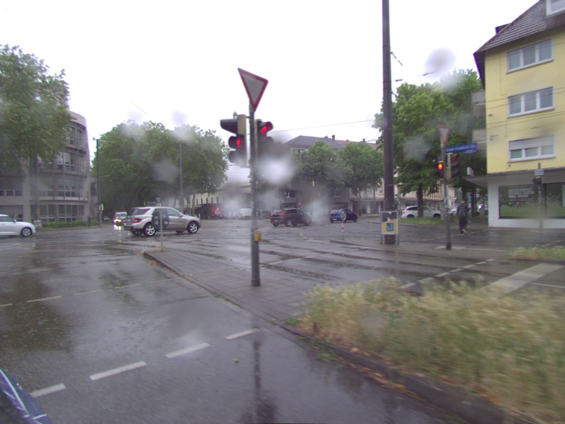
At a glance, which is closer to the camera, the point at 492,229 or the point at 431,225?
the point at 492,229

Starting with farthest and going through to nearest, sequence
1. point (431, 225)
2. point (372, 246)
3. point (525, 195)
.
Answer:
point (431, 225), point (525, 195), point (372, 246)

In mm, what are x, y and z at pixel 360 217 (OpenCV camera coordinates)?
(16257, 1100, 73000)

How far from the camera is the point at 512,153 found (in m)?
21.9

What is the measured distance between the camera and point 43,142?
3619cm

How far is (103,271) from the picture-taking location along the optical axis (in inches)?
356

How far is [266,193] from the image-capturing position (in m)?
64.7

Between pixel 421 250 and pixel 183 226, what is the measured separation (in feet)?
51.2

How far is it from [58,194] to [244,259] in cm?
5449

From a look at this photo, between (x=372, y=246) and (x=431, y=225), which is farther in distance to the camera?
(x=431, y=225)

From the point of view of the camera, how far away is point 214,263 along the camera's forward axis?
9.82 metres

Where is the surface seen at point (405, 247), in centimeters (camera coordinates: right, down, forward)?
(437, 122, 1237)

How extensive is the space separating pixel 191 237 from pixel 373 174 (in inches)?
2122

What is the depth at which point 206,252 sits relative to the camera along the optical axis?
1281cm

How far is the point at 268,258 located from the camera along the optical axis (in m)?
10.8

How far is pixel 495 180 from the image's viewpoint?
22635 millimetres

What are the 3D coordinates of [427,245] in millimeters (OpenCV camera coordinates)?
(5351, 1201, 12848)

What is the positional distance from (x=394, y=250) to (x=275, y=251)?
4.35m

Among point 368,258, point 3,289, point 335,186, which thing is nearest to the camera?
point 3,289

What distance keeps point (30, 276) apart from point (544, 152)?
74.0 feet

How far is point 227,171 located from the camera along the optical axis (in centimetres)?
7443

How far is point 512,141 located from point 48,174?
2303 inches

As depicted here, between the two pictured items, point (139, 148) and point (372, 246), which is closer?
point (372, 246)
